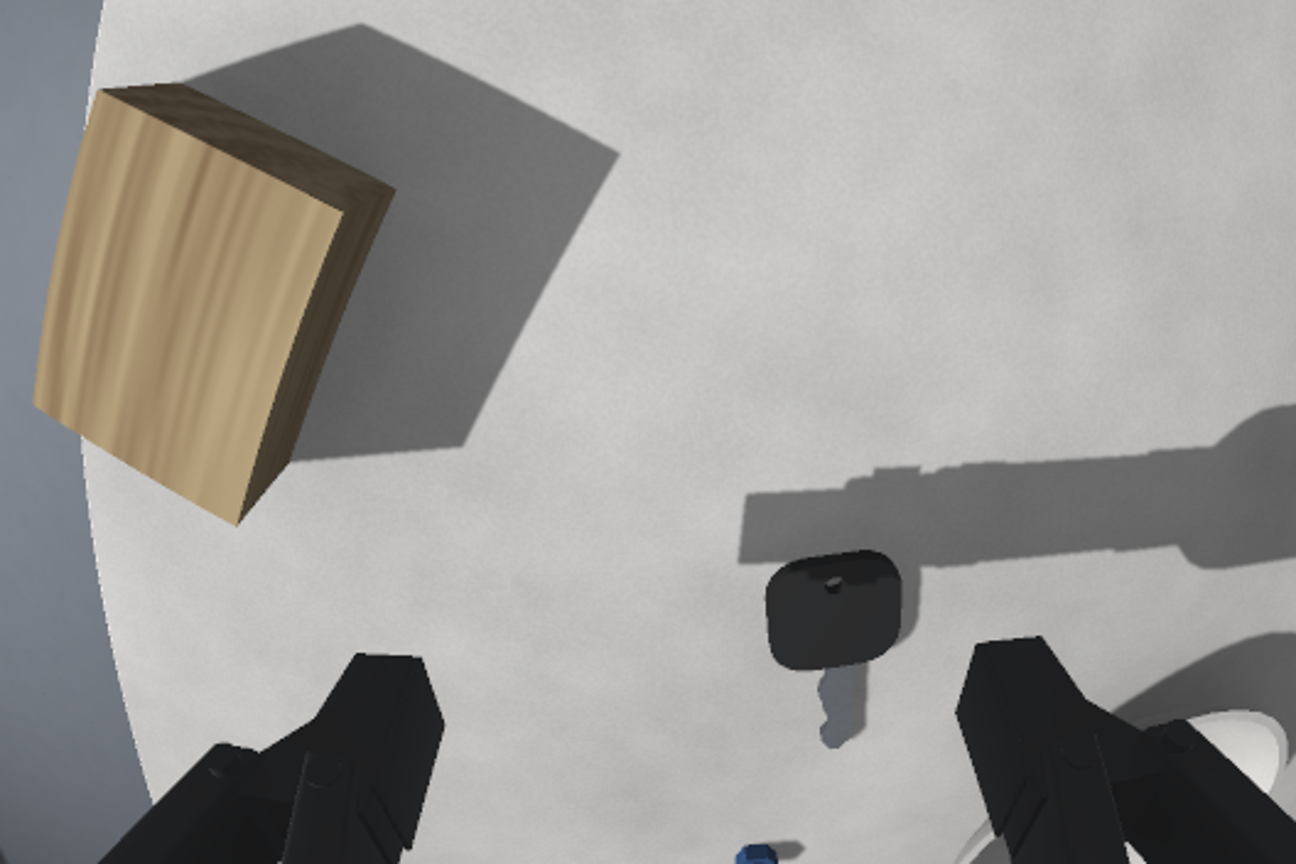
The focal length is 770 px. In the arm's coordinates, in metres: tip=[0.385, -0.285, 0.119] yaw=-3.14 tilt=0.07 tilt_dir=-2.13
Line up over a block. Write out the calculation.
Block: at (200, 290)
Where the gripper would land: (688, 542)
Gap right in the picture ≈ -0.068 m
Gap up in the picture ≈ 0.058 m
Picture right, in the arm's axes = (cos(yaw), sin(yaw)) = (cos(-3.14), sin(-3.14)) = (-1.000, -0.002)
Picture up, in the arm's axes = (-sin(yaw), cos(yaw)) = (0.002, -1.000)
Move = gap right × picture right + gap up × picture up = -0.068 × (-1.000, -0.002) + 0.058 × (0.002, -1.000) = (0.068, -0.058) m
Goal = tip + move = (0.385, -0.285) + (0.068, -0.058) = (0.453, -0.343) m
Length of the move = √(0.068² + (-0.058)²) = 0.089 m
Already lined up (within 0.02 m)? 0.089 ≥ 0.02, so no
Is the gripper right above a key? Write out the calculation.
Key: at (833, 624)
Where the gripper would land: (688, 542)
Gap right in the picture ≈ 0.027 m
Gap up in the picture ≈ -0.018 m
Picture right, in the arm's axes = (cos(yaw), sin(yaw)) = (cos(-3.14), sin(-3.14)) = (-1.000, -0.002)
Picture up, in the arm's axes = (-sin(yaw), cos(yaw)) = (0.002, -1.000)
Move = gap right × picture right + gap up × picture up = 0.027 × (-1.000, -0.002) + (-0.018) × (0.002, -1.000) = (-0.027, 0.018) m
Goal = tip + move = (0.385, -0.285) + (-0.027, 0.018) = (0.358, -0.267) m
Length of the move = √((-0.027)² + 0.018²) = 0.032 m
Lined up (within 0.02 m)? 0.032 ≥ 0.02, so no
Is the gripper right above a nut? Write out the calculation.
Nut: at (757, 860)
Where the gripper would land: (688, 542)
Gap right in the picture ≈ 0.015 m
Gap up in the picture ≈ -0.096 m
Picture right, in the arm's axes = (cos(yaw), sin(yaw)) = (cos(-3.14), sin(-3.14)) = (-1.000, -0.002)
Picture up, in the arm's axes = (-sin(yaw), cos(yaw)) = (0.002, -1.000)
Move = gap right × picture right + gap up × picture up = 0.015 × (-1.000, -0.002) + (-0.096) × (0.002, -1.000) = (-0.015, 0.096) m
Goal = tip + move = (0.385, -0.285) + (-0.015, 0.096) = (0.370, -0.189) m
Length of the move = √((-0.015)² + 0.096²) = 0.097 m
Lined up (within 0.02 m)? 0.097 ≥ 0.02, so no
